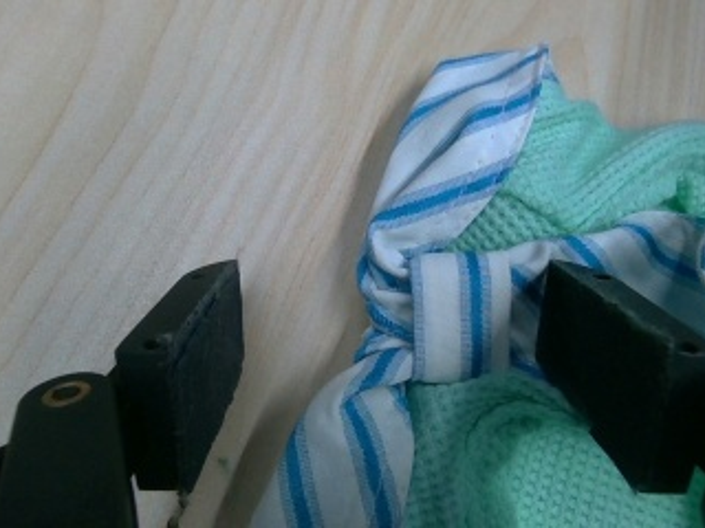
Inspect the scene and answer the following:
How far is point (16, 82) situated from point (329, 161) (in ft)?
0.262

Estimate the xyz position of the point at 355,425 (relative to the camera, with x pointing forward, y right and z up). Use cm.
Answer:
(8.5, 0.1, -2.9)

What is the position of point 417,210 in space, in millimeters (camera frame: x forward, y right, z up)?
(91, 12, 10)

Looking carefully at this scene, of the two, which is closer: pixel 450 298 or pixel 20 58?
pixel 450 298

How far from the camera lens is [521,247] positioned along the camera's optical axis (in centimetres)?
9.4

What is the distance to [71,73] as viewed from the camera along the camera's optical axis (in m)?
0.119

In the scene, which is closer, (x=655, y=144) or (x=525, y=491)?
(x=525, y=491)

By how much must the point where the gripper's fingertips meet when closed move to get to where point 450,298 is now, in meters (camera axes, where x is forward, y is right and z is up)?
(-0.025, 0.008, 0.000)

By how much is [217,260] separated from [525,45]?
10.8 cm

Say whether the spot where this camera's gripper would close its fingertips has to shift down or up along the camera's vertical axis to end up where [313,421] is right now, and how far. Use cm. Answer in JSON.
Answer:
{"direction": "down", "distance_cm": 2.3}

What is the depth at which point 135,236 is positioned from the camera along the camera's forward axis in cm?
11.0

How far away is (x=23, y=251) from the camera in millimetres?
106

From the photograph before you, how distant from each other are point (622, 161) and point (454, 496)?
7.6 centimetres

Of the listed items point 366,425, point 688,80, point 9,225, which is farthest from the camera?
point 688,80

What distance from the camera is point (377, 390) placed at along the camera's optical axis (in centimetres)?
8.5

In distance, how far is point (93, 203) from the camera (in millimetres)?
111

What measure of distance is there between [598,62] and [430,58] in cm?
5.1

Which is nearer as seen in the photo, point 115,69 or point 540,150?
point 540,150

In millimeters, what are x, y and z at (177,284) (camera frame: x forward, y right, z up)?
(81, -30, -4)

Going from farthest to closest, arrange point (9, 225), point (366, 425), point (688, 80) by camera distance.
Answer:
point (688, 80)
point (9, 225)
point (366, 425)

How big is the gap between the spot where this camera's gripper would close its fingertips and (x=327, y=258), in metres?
0.018

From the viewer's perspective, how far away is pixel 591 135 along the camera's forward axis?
0.341ft

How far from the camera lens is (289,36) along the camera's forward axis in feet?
0.426

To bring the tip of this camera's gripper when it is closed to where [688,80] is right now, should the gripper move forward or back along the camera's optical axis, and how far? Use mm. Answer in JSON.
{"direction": "forward", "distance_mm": 31}

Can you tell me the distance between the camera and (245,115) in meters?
0.122

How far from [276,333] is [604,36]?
0.432ft

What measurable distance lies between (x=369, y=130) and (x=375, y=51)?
0.083 feet
